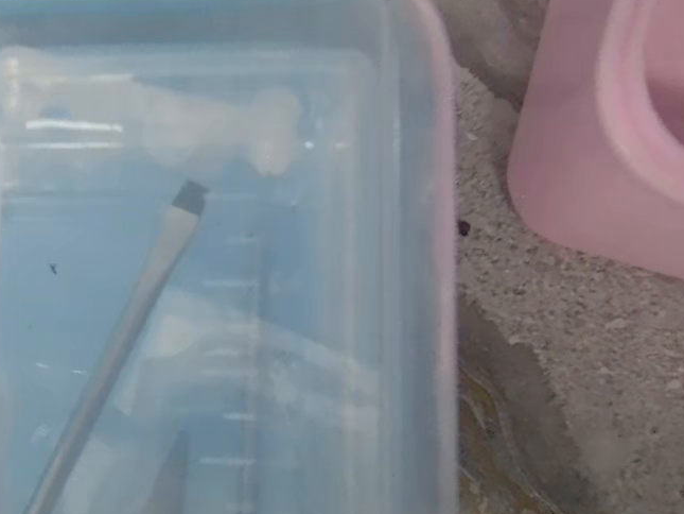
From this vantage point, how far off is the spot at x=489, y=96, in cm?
approximately 24.3 centimetres
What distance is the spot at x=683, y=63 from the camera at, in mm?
approximately 254 millimetres
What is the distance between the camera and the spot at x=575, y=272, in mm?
approximately 235 millimetres
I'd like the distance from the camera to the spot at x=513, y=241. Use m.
approximately 0.234 metres
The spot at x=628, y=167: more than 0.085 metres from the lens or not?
yes
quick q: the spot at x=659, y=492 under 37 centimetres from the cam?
yes
